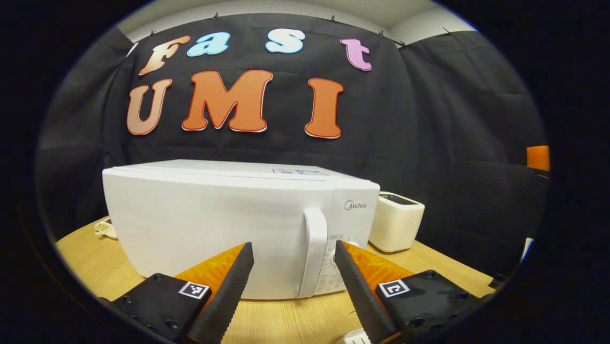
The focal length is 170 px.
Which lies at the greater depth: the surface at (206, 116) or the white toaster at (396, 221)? the surface at (206, 116)
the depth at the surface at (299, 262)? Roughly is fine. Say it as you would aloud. one hundred ninety-nine millimetres
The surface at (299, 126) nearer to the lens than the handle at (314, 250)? no
